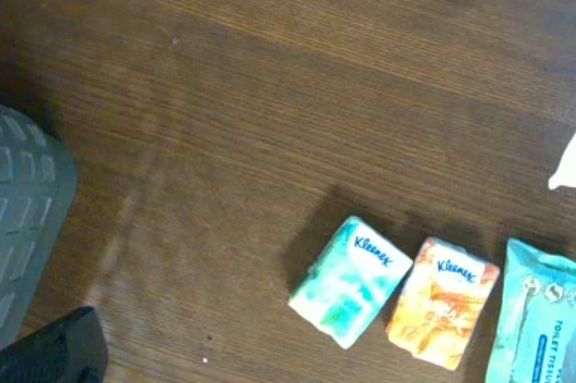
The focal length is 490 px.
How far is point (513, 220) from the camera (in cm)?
35.3
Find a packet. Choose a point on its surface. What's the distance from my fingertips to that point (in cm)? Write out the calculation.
Where the fingertips would meet: at (345, 331), depth ≈ 9.5 cm
Packet: at (362, 265), depth ≈ 32.8 cm
Forward = object depth − fingertip depth = 32.8 − 9.5 = 23.3 cm
Right of the fingertips ≈ 1.0 cm
Down from the fingertips ≈ 3.8 cm
Total distance = √(forward² + right² + down²) = √(23.3² + 1.0² + 3.8²) = 23.6 cm
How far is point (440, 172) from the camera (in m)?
0.359
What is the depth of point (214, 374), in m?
0.356
